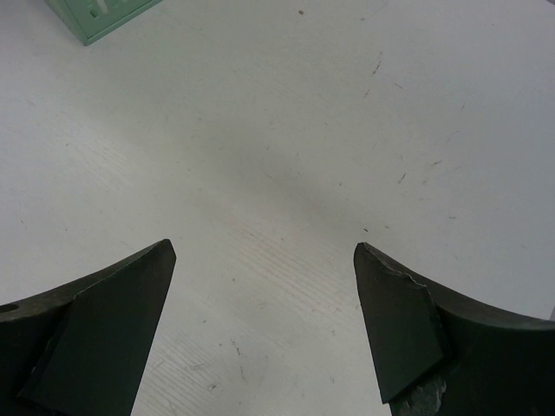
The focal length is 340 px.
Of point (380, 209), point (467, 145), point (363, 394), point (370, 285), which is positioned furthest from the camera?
point (467, 145)

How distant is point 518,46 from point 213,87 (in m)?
0.368

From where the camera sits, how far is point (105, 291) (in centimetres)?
9.2

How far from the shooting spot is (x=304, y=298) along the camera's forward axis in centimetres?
30.9

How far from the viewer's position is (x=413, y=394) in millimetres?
89

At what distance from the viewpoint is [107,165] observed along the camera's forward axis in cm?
33.0

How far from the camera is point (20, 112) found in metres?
0.339

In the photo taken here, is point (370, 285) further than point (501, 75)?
No

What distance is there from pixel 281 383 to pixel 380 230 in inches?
6.55

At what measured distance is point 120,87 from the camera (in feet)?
1.163

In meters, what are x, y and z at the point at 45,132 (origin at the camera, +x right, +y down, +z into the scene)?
(-0.232, -0.081, 0.335)

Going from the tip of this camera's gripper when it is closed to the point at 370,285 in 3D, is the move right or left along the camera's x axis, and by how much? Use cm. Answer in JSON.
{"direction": "right", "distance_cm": 4.1}

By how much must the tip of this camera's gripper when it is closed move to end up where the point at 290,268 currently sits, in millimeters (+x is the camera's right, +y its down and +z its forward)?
(18, 35, 166)

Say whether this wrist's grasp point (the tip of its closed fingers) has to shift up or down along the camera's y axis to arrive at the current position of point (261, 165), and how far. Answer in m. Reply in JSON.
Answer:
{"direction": "up", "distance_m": 0.065}

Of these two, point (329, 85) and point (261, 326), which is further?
point (329, 85)

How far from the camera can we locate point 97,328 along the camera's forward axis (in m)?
0.088

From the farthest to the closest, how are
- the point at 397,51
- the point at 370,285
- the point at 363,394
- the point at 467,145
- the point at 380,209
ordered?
the point at 397,51, the point at 467,145, the point at 380,209, the point at 363,394, the point at 370,285

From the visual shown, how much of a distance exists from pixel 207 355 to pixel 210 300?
0.046 m

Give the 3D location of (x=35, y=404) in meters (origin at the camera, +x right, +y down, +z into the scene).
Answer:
(-0.050, 0.039, 0.069)

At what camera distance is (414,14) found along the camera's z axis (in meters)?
0.408

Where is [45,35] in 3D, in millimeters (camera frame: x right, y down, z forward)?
(-253, -194, 365)

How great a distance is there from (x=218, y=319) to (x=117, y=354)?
8.13 inches

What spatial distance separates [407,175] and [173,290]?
0.256 m

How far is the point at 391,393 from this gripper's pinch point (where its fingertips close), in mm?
73

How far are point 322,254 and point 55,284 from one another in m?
0.241

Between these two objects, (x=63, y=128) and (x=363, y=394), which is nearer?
(x=363, y=394)

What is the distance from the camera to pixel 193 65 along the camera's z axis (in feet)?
1.207
